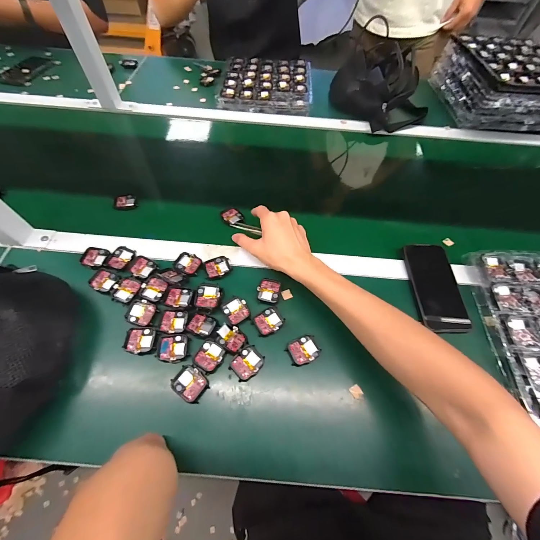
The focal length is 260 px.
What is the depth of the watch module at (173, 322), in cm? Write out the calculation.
Edges: (160, 322), (186, 322)
Real span ≈ 4.1 cm
Apparent span = 186 - 160 = 26 px
Distance from the camera = focal length × real span / apparent span = 260 × 4.1 / 26 = 41.0 cm
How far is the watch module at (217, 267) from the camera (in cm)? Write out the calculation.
Edges: (206, 272), (230, 264)
Real span ≈ 4.4 cm
Apparent span = √((230 - 206)² + (272 - 264)²) = 25 px
Distance from the camera = focal length × real span / apparent span = 260 × 4.4 / 25 = 45.8 cm
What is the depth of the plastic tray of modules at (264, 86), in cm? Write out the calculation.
Edges: (219, 91), (311, 96)
Real span ≈ 27.4 cm
Apparent span = √((311 - 219)² + (96 - 91)²) = 92 px
Distance from the camera = focal length × real span / apparent span = 260 × 27.4 / 92 = 77.4 cm
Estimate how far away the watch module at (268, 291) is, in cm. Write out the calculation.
Edges: (268, 278), (268, 304)
Real span ≈ 4.2 cm
Apparent span = 304 - 278 = 26 px
Distance from the camera = focal length × real span / apparent span = 260 × 4.2 / 26 = 42.0 cm
